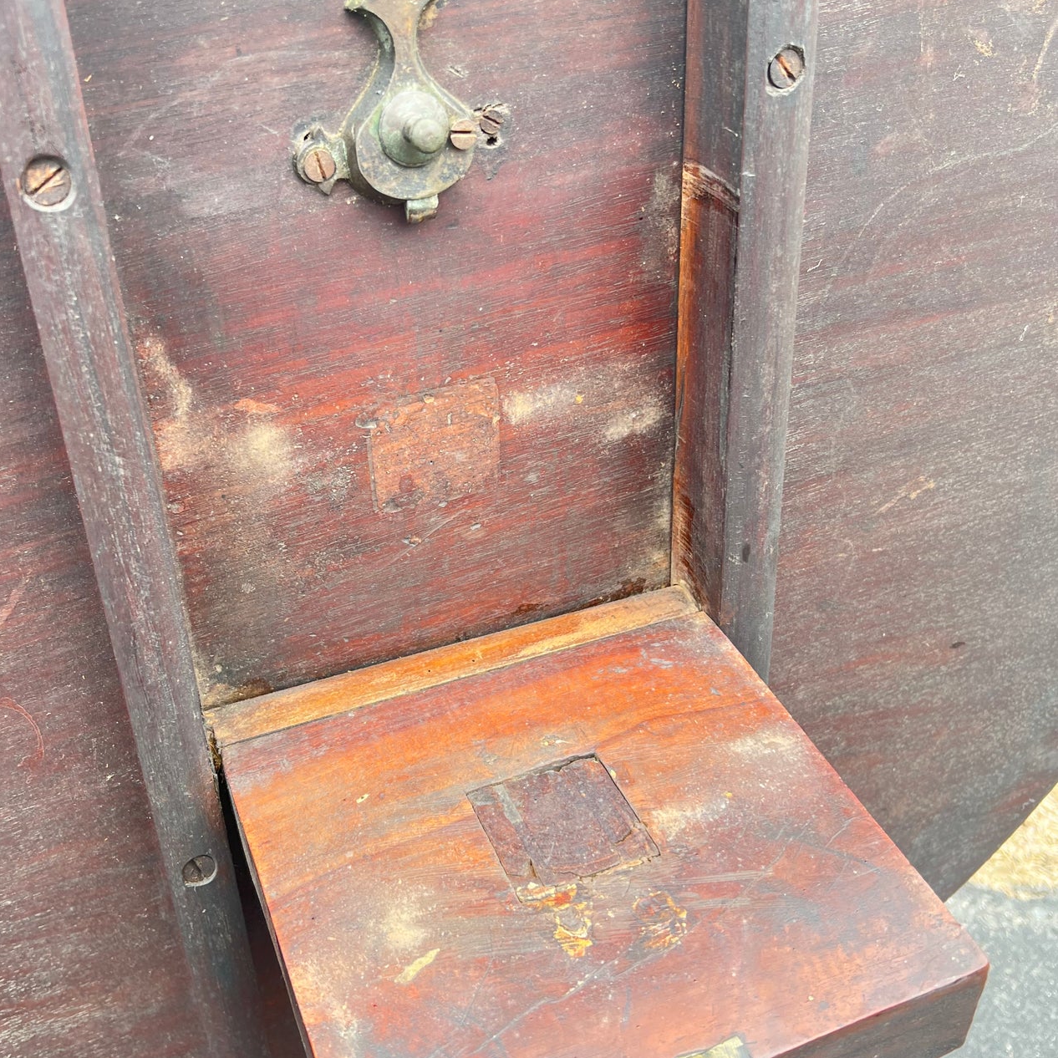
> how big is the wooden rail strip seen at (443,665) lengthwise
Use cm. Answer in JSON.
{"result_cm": 18.2}
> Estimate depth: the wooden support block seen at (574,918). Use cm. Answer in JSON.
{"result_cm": 64.1}
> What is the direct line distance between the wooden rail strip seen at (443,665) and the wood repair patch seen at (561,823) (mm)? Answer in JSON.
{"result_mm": 94}
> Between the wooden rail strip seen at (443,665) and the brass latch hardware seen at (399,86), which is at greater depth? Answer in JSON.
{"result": "wooden rail strip"}
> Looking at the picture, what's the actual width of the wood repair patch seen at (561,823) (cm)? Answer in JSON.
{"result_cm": 5.8}
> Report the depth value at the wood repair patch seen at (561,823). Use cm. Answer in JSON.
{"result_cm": 66.6}
